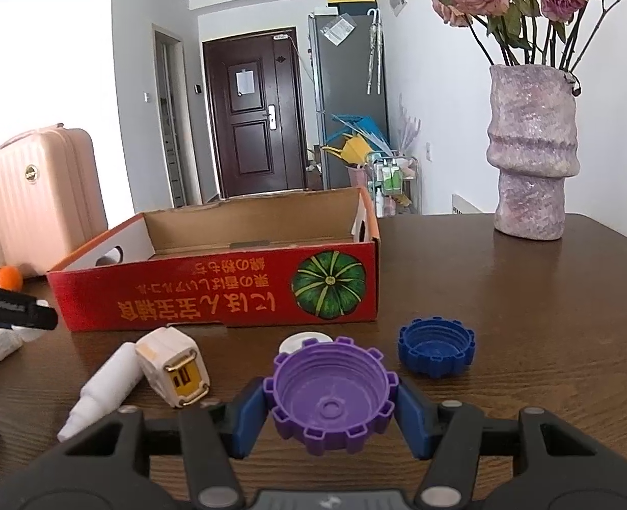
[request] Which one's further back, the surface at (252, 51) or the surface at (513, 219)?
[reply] surface at (252, 51)
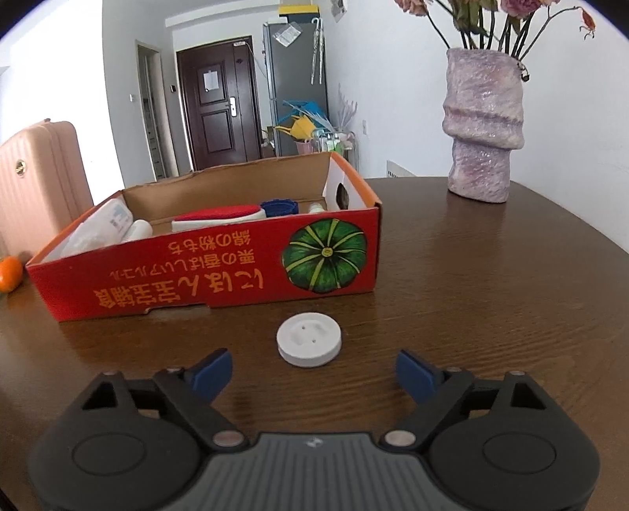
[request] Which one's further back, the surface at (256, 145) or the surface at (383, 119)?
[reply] surface at (256, 145)
